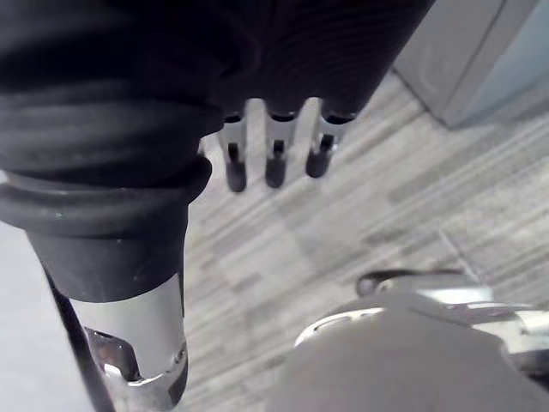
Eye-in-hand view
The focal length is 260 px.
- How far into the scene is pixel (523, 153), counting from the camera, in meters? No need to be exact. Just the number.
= 0.45
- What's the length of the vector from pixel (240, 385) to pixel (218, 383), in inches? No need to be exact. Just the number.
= 3
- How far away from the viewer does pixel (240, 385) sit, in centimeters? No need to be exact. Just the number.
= 62
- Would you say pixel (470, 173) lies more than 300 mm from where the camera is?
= yes
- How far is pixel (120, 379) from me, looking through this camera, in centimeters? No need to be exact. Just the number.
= 7
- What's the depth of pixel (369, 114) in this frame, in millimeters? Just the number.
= 545
